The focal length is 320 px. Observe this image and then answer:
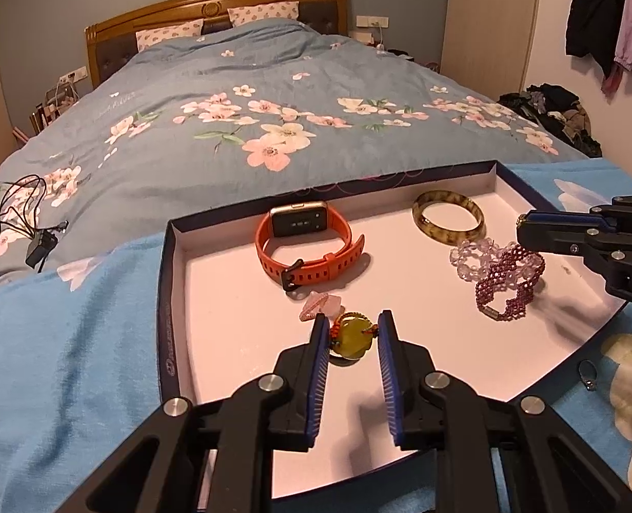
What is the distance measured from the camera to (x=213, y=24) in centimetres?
147.1

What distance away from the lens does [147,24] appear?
4.467ft

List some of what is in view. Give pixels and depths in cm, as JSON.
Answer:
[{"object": "yellow-green stone pendant", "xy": [349, 332], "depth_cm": 11.7}]

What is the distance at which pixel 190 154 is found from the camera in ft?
1.408

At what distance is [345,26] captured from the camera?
170.0 cm

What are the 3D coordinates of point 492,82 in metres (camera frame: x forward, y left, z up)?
(1.664, -1.173, 1.185)

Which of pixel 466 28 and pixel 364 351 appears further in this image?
pixel 466 28

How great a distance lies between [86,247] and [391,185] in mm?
374

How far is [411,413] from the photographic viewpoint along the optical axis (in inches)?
2.65

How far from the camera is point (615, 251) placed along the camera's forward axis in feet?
0.298

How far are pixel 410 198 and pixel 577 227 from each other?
0.481ft

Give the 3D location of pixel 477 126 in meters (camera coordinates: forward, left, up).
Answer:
(0.612, -0.364, 0.299)

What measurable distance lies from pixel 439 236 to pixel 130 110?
834mm

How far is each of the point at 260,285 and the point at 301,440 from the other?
146 millimetres

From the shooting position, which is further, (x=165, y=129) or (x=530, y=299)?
(x=165, y=129)

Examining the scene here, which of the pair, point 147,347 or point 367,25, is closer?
point 147,347

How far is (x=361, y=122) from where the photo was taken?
0.601m

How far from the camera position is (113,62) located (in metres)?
1.435
